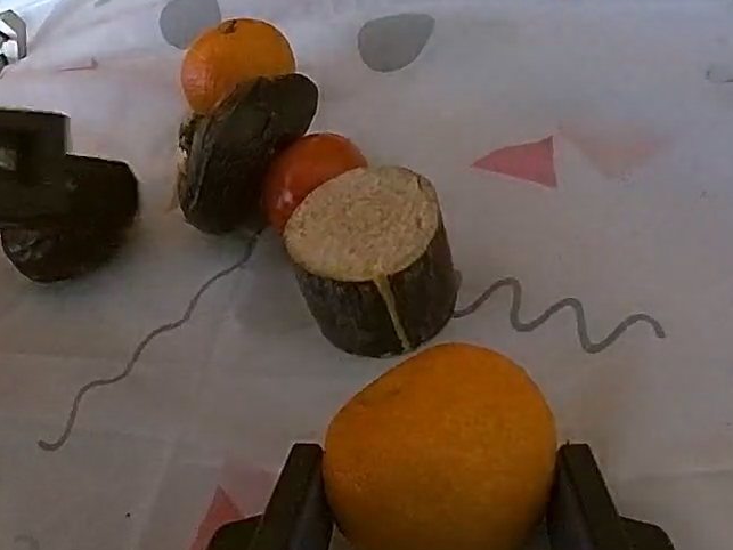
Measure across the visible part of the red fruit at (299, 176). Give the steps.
Real size ≈ 2.7 cm
Edges: (262, 206), (348, 139)
Size in pixels = √((348 − 262)² + (206 − 139)²) = 109 px
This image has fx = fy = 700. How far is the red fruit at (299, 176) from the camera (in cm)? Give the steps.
Distance = focal length × real size / size in pixels = 700 × 2.7 / 109 = 17.3 cm
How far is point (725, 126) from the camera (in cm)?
18.6
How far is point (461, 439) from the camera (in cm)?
10.2
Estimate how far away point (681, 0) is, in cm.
23.3
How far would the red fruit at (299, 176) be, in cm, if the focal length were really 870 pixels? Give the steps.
Distance = focal length × real size / size in pixels = 870 × 2.7 / 109 = 21.6 cm
